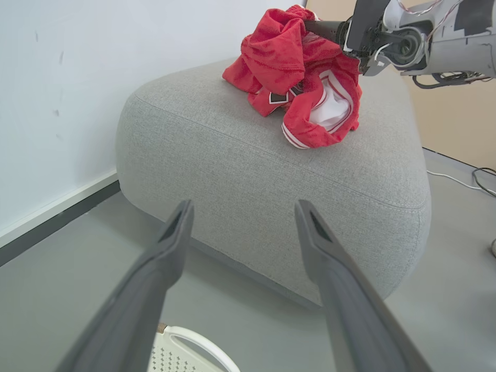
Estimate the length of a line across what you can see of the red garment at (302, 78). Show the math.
Real span ~ 19.5 cm
Edges: (254, 31), (354, 129)
Span in pixels = sqrt((354 - 254)**2 + (129 - 31)**2) = 140 px
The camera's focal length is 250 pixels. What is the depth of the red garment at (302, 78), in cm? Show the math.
Depth = focal length * real span / span in pixels = 250 * 19.5 / 140 = 34.8 cm
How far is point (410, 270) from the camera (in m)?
0.37
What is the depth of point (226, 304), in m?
0.51
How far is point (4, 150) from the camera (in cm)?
38.5
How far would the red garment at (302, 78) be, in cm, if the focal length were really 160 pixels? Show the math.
Depth = focal length * real span / span in pixels = 160 * 19.5 / 140 = 22.3 cm
